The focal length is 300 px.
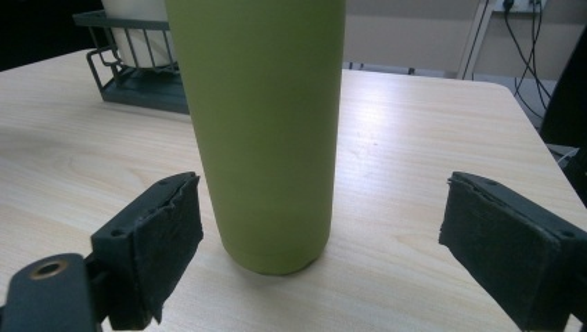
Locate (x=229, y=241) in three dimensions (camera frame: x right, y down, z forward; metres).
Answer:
(-0.036, 0.042, 0.170)

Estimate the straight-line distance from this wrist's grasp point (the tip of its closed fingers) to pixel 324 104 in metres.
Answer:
0.04

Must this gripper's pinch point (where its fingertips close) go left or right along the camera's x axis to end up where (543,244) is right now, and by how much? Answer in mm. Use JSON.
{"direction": "right", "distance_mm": 44}

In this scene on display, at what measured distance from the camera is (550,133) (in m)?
1.17

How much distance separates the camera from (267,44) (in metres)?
0.10

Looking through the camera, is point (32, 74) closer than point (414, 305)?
No

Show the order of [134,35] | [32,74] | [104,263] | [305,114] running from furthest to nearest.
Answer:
[32,74] → [134,35] → [305,114] → [104,263]

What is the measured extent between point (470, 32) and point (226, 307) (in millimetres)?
1584

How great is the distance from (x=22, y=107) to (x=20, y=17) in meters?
1.03

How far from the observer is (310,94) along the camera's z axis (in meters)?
0.12

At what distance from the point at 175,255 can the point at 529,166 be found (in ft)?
1.01

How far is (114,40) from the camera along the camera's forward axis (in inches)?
14.38

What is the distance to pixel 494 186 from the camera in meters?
0.08

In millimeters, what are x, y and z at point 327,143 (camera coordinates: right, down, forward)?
(16, -11, 139)

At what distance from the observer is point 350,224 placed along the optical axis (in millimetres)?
212

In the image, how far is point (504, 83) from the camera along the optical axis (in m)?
1.41

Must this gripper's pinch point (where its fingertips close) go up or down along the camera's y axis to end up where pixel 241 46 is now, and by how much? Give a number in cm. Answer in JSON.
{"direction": "up", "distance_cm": 4.9}

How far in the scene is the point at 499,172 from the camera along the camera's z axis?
26.1 centimetres

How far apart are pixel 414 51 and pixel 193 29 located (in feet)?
5.18

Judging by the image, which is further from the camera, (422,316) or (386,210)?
(386,210)

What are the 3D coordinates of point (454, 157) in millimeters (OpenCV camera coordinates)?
(153, -10, 281)

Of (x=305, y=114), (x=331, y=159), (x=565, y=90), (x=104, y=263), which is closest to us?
(x=104, y=263)

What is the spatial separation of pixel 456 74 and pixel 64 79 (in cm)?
155.0

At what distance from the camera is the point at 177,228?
80 mm

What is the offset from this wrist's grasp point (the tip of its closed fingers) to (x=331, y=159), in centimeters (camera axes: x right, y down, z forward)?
(1.1, -1.2, 3.8)

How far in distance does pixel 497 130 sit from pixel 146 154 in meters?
0.36

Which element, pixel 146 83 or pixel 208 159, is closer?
pixel 208 159
